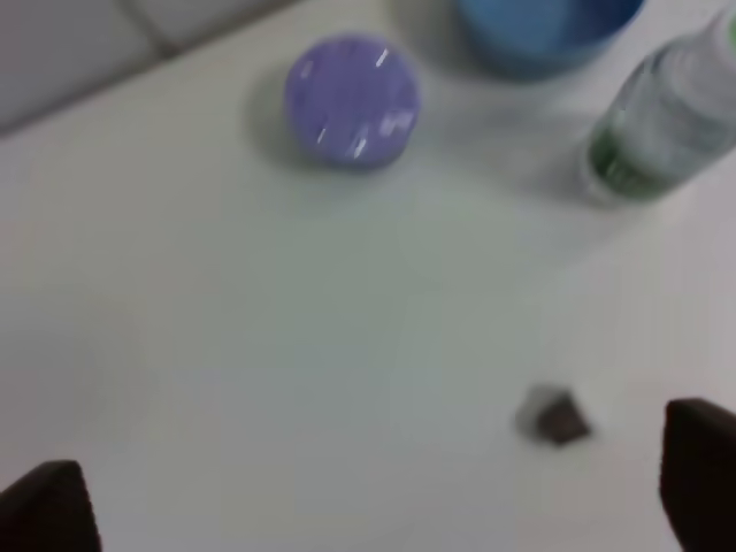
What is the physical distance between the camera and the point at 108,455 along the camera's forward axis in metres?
0.410

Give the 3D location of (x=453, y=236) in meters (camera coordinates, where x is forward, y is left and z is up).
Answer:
(0.419, -0.053, 0.022)

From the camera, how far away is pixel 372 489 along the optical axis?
1.303 ft

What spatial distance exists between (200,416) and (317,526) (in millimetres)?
92

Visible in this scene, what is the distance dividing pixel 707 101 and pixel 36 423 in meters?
0.389

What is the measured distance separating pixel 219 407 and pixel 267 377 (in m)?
0.033

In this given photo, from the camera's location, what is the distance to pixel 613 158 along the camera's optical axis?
35.6 centimetres

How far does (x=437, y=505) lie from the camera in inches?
15.49

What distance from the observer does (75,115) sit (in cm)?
44.8

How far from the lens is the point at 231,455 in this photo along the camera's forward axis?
405 millimetres

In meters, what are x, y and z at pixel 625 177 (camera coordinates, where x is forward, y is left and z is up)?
(0.362, -0.133, 0.049)

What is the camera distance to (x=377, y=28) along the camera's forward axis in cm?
44.4

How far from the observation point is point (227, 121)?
0.441 m

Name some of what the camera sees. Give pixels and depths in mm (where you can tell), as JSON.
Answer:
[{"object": "small dark capsule", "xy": [560, 420], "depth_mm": 377}, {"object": "water bottle", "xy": [661, 121]}, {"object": "light-blue bowl", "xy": [546, 28], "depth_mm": 429}, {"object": "purple round container", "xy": [351, 100], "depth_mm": 374}]

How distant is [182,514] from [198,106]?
0.808 ft
